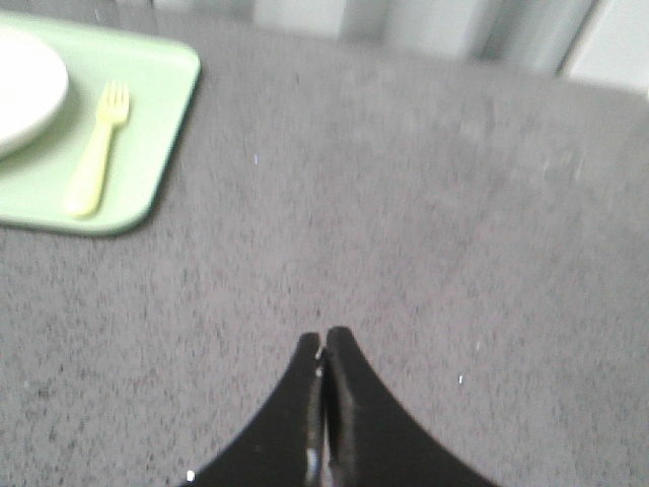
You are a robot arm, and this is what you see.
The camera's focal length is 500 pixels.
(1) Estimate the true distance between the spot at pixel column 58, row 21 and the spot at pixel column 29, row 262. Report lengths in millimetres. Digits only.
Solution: 354
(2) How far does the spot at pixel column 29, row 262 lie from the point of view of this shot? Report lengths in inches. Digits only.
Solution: 13.1
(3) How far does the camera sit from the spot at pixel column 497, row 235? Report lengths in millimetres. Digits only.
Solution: 433
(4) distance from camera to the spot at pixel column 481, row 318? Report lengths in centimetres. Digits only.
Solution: 36.6
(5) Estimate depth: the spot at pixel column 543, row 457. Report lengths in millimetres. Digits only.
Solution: 301
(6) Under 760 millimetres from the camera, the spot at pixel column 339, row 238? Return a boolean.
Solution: true
